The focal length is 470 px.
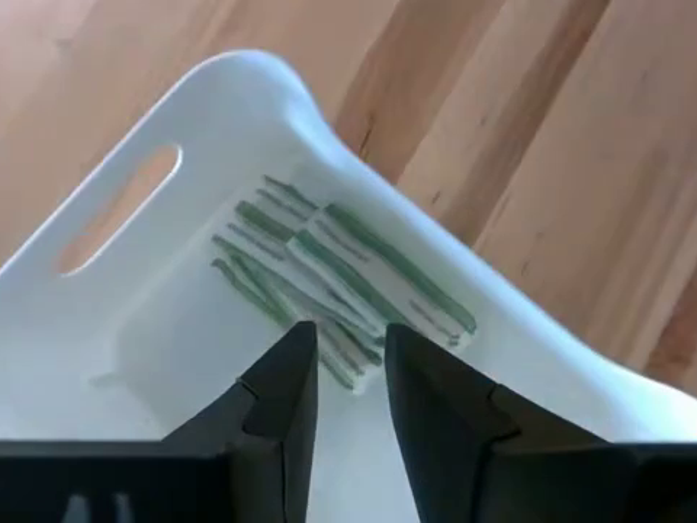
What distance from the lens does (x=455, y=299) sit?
0.658 ft

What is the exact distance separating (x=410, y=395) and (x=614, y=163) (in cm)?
19.1

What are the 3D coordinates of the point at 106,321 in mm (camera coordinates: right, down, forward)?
(-105, 26, 196)

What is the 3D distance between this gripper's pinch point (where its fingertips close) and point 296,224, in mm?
101

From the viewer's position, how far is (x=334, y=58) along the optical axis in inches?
9.00

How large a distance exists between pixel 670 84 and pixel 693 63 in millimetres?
16

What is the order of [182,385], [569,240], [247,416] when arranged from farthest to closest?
[569,240], [182,385], [247,416]

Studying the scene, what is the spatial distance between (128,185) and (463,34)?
177 mm

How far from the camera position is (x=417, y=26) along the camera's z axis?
232 millimetres

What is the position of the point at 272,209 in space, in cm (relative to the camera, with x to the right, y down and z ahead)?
(-3.3, -2.2, 20.2)

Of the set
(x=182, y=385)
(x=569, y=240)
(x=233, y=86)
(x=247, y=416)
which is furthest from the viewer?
(x=569, y=240)

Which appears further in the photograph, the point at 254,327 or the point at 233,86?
the point at 254,327

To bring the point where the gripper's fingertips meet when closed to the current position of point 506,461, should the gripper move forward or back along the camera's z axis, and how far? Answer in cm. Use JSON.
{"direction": "back", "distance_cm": 5.4}

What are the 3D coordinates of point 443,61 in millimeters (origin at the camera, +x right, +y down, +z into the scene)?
(45, -96, 230)

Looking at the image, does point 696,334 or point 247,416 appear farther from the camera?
point 696,334

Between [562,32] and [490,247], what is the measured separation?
4.44 inches

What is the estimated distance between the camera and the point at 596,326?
0.214 metres

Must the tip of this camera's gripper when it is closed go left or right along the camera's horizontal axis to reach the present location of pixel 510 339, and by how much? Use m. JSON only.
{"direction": "right", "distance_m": 0.065}

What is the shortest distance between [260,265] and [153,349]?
0.060m

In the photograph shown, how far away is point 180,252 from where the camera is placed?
201mm

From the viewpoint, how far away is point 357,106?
225mm

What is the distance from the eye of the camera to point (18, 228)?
0.695 ft

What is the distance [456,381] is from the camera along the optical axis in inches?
3.03

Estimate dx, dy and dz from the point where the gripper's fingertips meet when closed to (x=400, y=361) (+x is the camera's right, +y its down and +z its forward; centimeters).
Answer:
(0.8, -0.1, -1.8)

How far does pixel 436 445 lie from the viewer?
76 millimetres

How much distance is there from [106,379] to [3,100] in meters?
0.149

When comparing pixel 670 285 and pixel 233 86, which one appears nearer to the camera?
pixel 233 86
